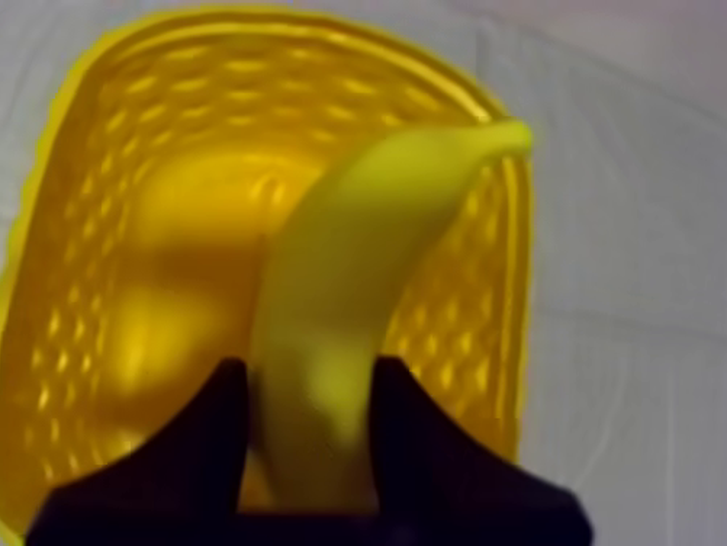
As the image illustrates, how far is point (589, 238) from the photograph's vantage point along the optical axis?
34.5cm

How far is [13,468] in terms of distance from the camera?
0.492ft

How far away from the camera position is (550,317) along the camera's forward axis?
0.325 metres

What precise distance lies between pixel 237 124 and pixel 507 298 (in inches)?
6.05

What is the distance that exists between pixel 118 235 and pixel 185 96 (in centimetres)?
7.3

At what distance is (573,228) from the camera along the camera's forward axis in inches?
13.48

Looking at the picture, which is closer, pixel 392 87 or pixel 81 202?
pixel 81 202

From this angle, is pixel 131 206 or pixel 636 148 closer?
pixel 131 206

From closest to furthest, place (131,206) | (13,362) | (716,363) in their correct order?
(13,362) < (131,206) < (716,363)

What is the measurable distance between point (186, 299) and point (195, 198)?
5.2cm

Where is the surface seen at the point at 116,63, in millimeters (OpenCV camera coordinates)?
(-89, -77, 182)

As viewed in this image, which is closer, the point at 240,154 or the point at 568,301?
the point at 240,154

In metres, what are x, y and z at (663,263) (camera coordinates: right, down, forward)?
(0.214, -0.007, 0.360)

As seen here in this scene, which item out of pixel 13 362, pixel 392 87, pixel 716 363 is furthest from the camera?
pixel 716 363

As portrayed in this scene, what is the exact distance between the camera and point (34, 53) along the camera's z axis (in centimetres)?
27.1

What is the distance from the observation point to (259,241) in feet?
0.926

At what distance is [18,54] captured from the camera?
0.880ft

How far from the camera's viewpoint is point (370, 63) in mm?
222

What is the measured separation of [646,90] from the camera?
1.283 feet

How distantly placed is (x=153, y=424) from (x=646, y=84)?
16.58 inches

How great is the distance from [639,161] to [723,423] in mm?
207

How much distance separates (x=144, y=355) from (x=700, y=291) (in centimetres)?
37.4

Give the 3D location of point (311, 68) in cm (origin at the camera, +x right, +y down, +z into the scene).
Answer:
(-2.2, -8.7, 22.8)
